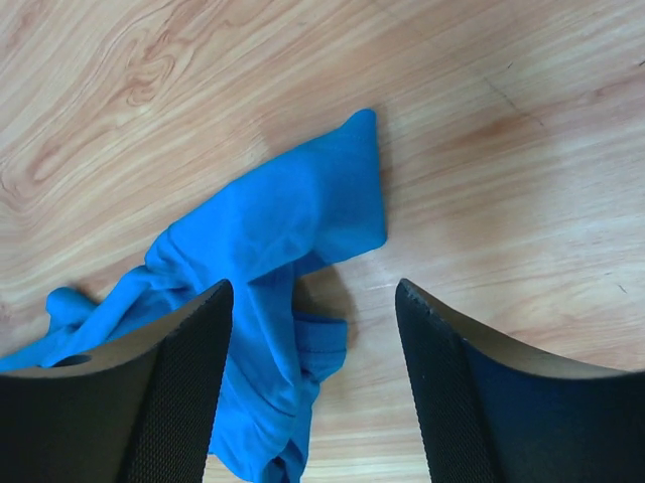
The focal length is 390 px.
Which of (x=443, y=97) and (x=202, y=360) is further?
(x=443, y=97)

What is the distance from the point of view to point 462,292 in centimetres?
18.2

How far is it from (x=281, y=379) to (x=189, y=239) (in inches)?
3.72

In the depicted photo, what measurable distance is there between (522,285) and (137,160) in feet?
0.753

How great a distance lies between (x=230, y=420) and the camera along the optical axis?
0.629 feet

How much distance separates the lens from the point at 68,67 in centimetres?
25.1

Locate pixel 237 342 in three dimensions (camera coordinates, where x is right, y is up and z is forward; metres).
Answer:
(-0.039, -0.050, 0.189)

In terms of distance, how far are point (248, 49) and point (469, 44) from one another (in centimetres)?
10.6

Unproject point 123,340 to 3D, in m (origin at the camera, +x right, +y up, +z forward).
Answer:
(-0.045, -0.024, 0.090)

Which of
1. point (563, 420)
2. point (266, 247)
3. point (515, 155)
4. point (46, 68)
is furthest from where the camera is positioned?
point (46, 68)

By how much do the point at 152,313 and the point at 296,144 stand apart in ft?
0.476

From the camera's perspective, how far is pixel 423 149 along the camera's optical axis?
0.568 feet

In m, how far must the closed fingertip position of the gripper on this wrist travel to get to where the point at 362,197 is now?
0.053

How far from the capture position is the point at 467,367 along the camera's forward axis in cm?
8.1

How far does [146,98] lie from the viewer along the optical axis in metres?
0.231

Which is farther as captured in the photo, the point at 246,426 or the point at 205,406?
the point at 246,426

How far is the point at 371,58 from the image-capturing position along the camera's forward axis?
17.2cm

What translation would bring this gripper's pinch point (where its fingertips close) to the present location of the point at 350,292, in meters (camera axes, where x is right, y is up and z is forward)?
(0.018, -0.008, 0.058)

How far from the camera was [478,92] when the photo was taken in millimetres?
158

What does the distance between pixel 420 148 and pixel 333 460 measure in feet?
0.646

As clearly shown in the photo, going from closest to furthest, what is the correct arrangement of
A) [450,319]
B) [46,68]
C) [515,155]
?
[450,319], [515,155], [46,68]

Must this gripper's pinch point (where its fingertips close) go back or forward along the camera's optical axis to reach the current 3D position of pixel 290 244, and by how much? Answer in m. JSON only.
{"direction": "forward", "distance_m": 0.030}

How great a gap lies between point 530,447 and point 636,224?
0.431 ft

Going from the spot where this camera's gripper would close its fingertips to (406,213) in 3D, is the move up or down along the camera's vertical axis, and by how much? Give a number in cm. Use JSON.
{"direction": "up", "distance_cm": 3.3}

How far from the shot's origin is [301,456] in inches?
8.07

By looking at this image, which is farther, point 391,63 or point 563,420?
point 391,63

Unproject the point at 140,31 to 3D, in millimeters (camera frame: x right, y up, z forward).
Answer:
(-101, 119, 220)
